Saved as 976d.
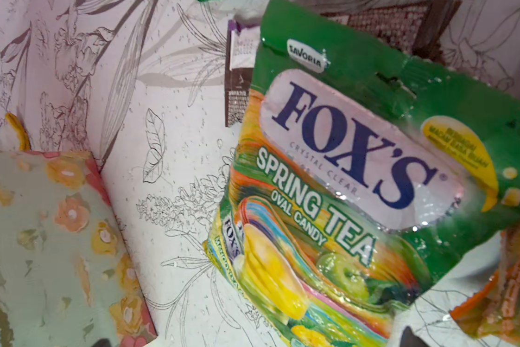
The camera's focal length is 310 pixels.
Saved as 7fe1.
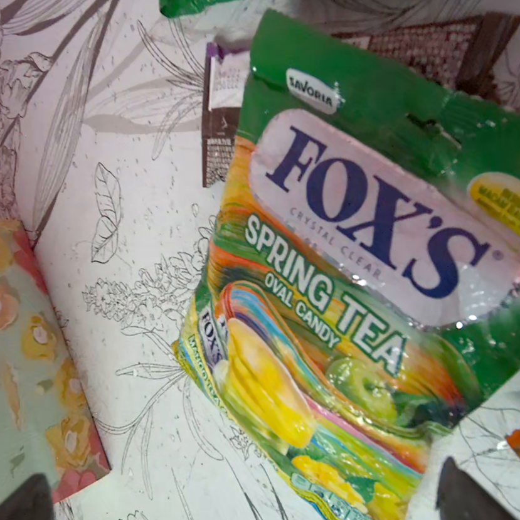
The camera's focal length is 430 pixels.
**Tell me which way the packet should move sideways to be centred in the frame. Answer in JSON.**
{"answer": "left"}

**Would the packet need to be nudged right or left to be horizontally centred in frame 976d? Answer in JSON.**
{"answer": "left"}

